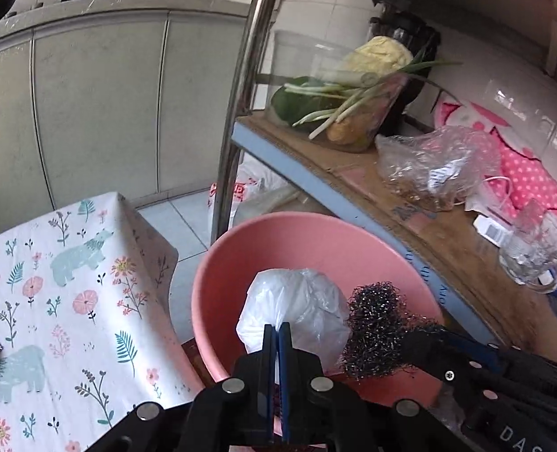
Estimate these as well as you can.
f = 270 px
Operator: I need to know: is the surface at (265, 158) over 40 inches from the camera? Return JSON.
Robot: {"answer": false}
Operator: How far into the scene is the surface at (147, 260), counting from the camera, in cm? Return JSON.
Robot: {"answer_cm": 29.2}
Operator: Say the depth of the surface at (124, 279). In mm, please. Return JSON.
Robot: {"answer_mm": 180}
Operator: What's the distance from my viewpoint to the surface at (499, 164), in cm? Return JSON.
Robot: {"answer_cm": 23.1}
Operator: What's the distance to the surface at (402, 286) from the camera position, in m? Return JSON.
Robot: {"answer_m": 0.266}
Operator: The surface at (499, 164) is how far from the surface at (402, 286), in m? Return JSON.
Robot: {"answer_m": 0.186}
